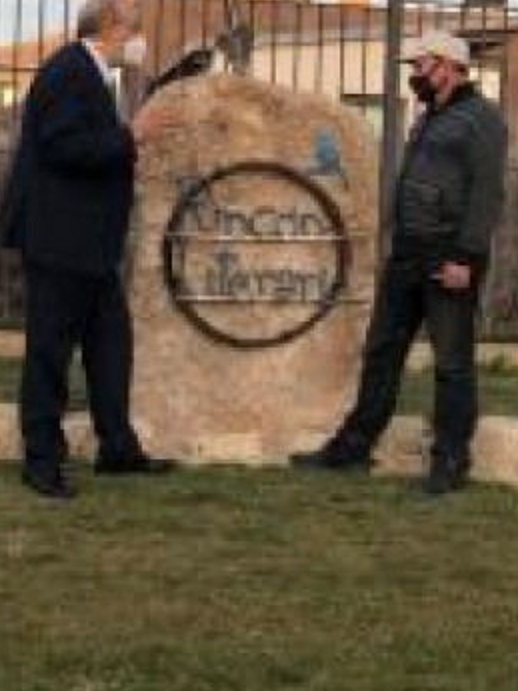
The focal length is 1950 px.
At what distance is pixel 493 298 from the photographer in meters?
13.6

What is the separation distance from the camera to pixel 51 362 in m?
7.09

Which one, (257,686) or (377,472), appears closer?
(257,686)

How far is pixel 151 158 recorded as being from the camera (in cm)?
795

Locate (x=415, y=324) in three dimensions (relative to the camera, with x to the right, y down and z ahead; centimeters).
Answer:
(60, -8, 750)

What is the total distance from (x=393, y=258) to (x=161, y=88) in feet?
4.54

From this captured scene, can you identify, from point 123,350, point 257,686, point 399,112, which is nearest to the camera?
point 257,686

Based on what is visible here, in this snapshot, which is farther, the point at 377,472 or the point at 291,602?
the point at 377,472

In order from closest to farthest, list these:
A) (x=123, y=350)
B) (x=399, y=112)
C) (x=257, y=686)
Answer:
1. (x=257, y=686)
2. (x=123, y=350)
3. (x=399, y=112)

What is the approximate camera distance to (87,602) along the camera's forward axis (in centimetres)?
552

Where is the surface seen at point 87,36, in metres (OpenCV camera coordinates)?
(-0.63, -1.13, 7.10)

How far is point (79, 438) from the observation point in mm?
7792

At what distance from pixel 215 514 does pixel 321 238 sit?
5.91ft

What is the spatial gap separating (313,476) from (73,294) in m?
1.16

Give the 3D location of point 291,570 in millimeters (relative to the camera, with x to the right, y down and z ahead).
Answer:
(98, 676, 5939)

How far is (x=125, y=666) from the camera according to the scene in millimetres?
4962

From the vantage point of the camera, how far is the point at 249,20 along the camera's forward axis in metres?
10.8

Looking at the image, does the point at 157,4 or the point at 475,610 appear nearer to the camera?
the point at 475,610

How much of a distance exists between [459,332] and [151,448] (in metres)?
1.41

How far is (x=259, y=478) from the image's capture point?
738cm

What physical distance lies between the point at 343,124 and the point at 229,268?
0.78 metres

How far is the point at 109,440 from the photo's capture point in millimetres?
7378

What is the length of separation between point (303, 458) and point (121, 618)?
2.45m
